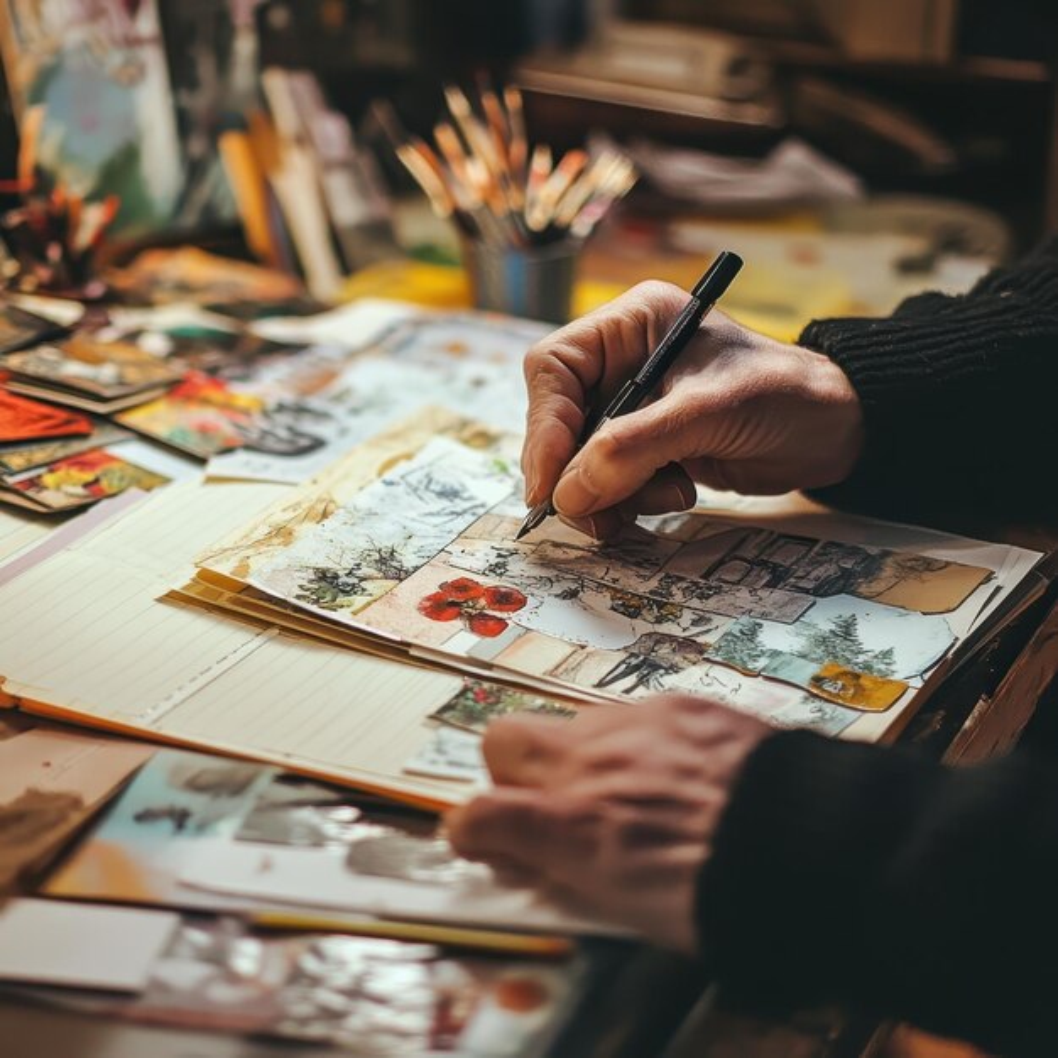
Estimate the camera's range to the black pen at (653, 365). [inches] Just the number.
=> 28.1
